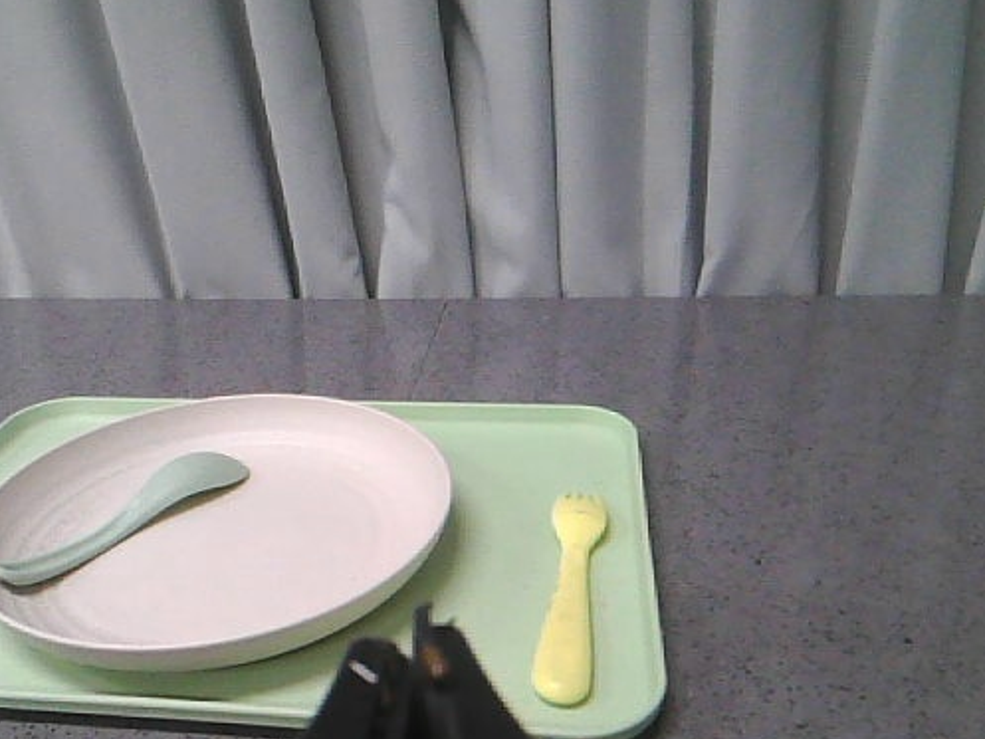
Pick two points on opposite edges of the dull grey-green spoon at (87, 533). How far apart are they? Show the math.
Physical span ≈ 13.6 cm
Opposite edges: (0, 579), (232, 458)
Span in pixels = √((232 - 0)² + (579 - 458)²) = 262 px
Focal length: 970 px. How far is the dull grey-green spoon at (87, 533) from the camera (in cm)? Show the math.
Depth = focal length · physical span / span in pixels = 970 · 13.6 / 262 = 50.4 cm
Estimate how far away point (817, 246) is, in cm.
72.7
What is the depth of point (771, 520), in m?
0.47
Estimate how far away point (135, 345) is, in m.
0.74
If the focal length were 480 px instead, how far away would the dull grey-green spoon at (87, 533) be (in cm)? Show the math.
Depth = focal length · physical span / span in pixels = 480 · 13.6 / 262 = 24.9 cm
